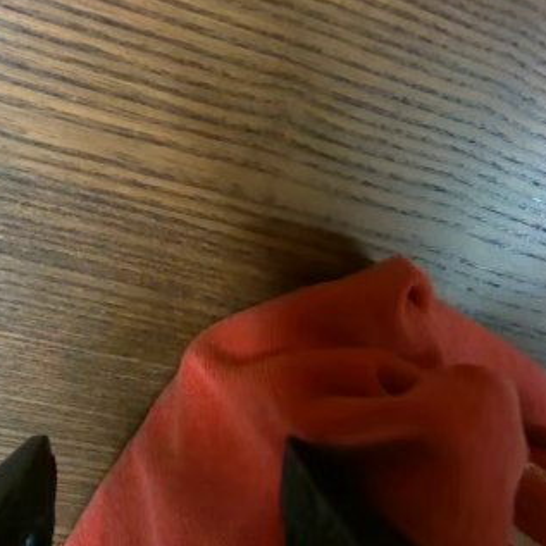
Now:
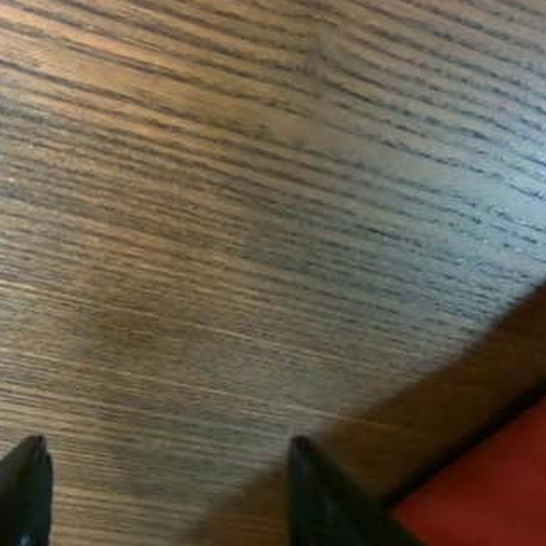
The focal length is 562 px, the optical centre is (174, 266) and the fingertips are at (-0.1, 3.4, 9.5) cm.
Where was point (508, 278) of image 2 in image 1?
[474, 319]
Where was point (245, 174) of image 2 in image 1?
[221, 229]
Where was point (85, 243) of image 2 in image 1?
[70, 294]
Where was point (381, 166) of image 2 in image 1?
[348, 219]
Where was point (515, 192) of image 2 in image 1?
[476, 240]
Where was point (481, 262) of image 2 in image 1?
[448, 305]
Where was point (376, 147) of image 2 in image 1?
[342, 201]
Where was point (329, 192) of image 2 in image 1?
[300, 243]
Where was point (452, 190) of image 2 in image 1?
[417, 239]
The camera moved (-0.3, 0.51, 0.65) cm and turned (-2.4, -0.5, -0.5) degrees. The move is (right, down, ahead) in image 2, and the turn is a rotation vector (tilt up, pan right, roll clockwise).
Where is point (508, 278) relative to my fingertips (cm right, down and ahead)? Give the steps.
Match in image 1: (474, 319)
Lens distortion: small
With the camera's turn undone = (474, 319) rotated by (2.4, 0.5, 0.5) degrees = (479, 298)
Shift in x = 479 − 508 = -29 px
Pixels from centre = 479 − 174 = 305 px
Depth = (focal length × move right − pixels from centre × move ahead) ÷ shift = (562 × (-0.3) − 305 × 0.65) ÷ (-29) = (-168.6 − 198.25) ÷ (-29) = -366.85 ÷ (-29) = 12.7 cm
Right of the camera ≈ 7.7 cm
Down from the camera ≈ 0.3 cm
From the fingertips = (right, down, depth) − fingertips = (7.7, 0.3, 12.7) − (-0.1, 3.4, 9.5) = (7.8, -3.1, 3.2) cm
Between the fingers? no
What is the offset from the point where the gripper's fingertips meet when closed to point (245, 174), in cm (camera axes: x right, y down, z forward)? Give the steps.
Match in image 1: (221, 229)
Lens distortion: small
With the camera's turn undone = (221, 229) rotated by (2.4, 0.5, 0.5) degrees = (227, 206)
Shift in y = 206 − 174 = 32 px
Pixels from centre = 206 − 266 = -60 px
Depth = (focal length × move down − pixels from centre × move ahead) ÷ shift = (562 × 0.51 − (-60) × 0.65) ÷ 32 = (286.62 − (-39)) ÷ 32 = 325.62 ÷ 32 = 10.2 cm
Right of the camera = (x − centre x) × depth ÷ focal length = (245 − 174) × 10.2 ÷ 562 = 1.3 cm
Down from the camera = (y − centre y) × depth ÷ focal length = (174 − 266) × 10.2 ÷ 562 = -1.7 cm
From the fingertips = (right, down, depth) − fingertips = (1.3, -1.7, 10.2) − (-0.1, 3.4, 9.5) = (1.4, -5.1, 0.7) cm
Between the fingers? no
